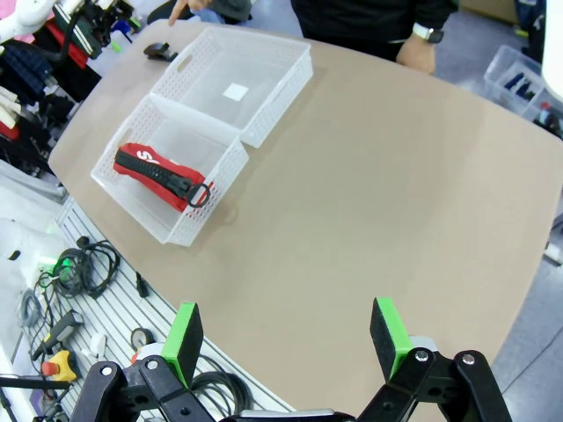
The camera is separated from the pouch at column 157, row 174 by 48.4 cm.
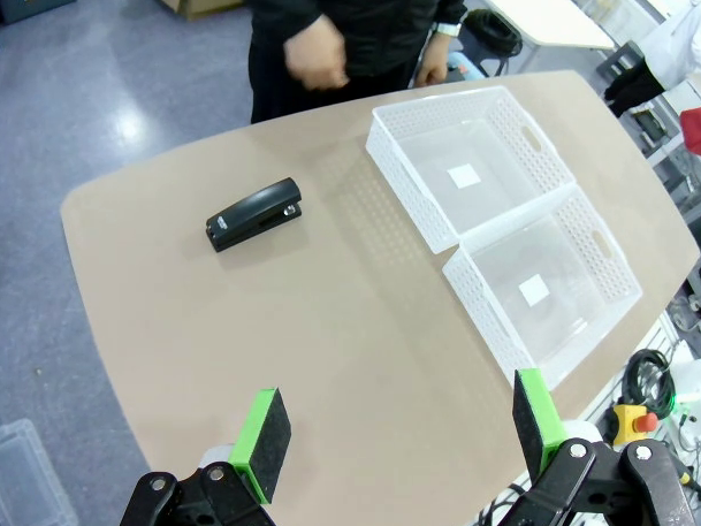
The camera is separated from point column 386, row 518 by 40.7 cm.
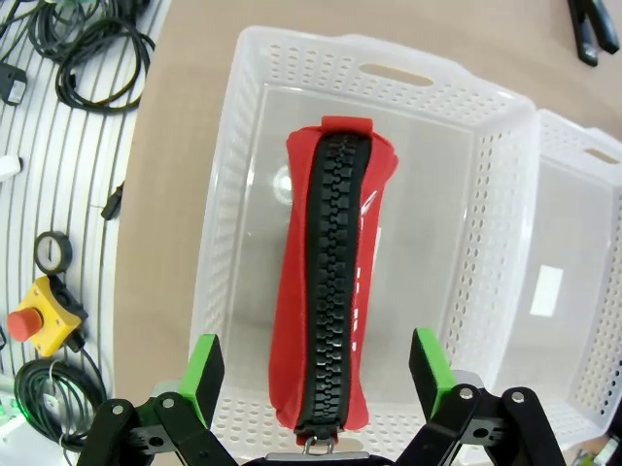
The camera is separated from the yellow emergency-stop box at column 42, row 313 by 34.2 cm.
